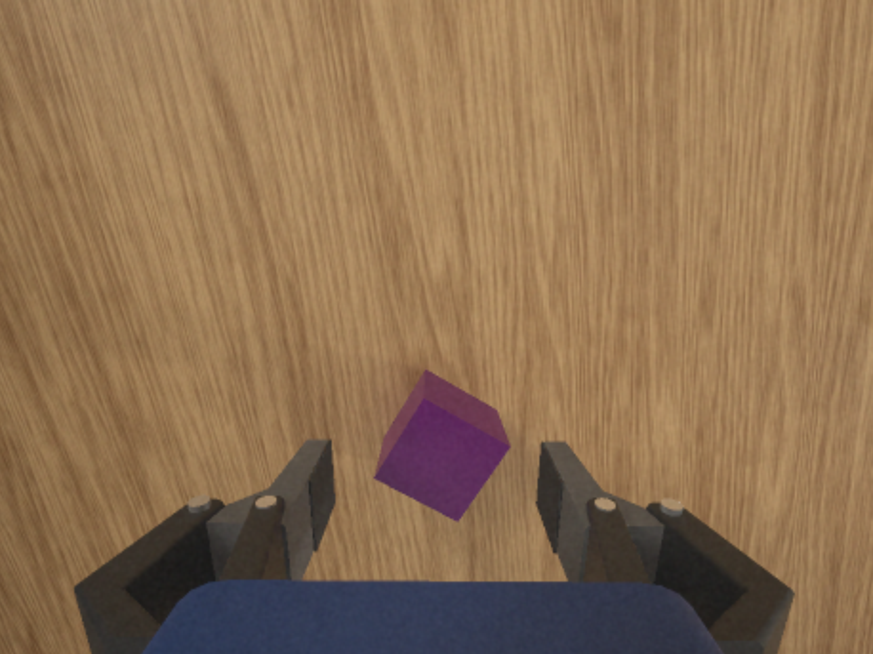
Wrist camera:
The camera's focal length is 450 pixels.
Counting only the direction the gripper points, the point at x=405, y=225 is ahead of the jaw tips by two inches.
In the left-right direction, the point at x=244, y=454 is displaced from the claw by three inches to the left.
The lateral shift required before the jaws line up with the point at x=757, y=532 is six inches to the right.
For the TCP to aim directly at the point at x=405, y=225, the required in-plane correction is zero inches to the left and three inches up.
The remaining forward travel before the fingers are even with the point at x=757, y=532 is two inches.
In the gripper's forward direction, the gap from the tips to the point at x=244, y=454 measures two inches.
